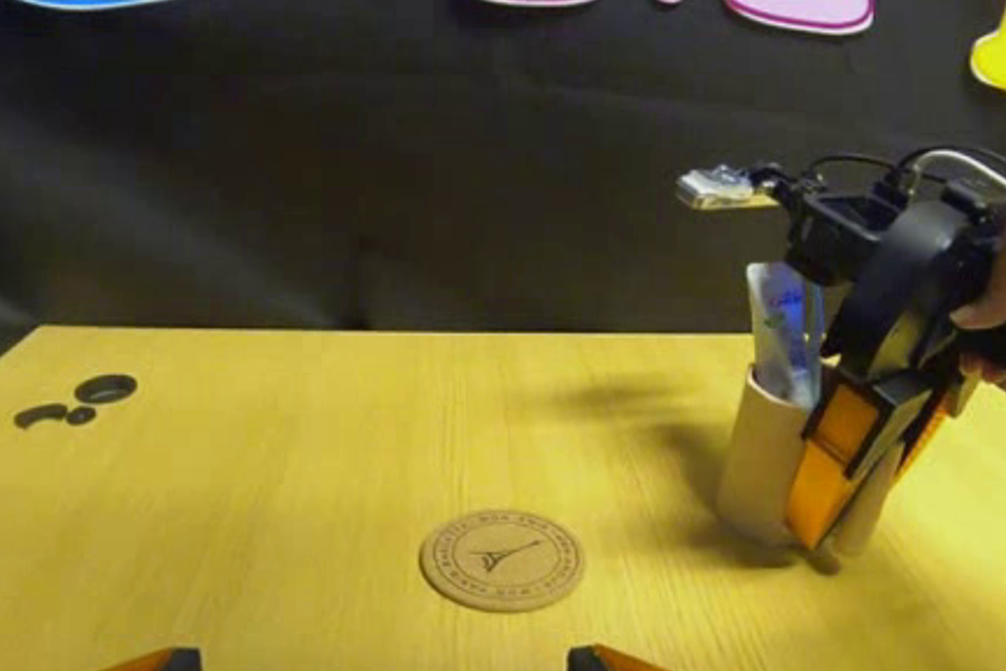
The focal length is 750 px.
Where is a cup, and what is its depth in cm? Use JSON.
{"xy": [757, 469], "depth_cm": 36.4}
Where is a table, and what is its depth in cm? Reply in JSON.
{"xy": [303, 457], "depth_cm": 47.2}
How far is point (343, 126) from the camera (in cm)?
56.5
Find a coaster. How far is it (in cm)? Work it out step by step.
Location: (501, 560)
Endpoints: (420, 560), (583, 560)
Size in pixels = 583 - 420 = 163 px
Real size: about 8.5 cm
Distance from the camera = focal length * real size / size in pixels = 750 * 8.5 / 163 = 39.1 cm
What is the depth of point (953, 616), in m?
0.280
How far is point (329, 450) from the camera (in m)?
0.481
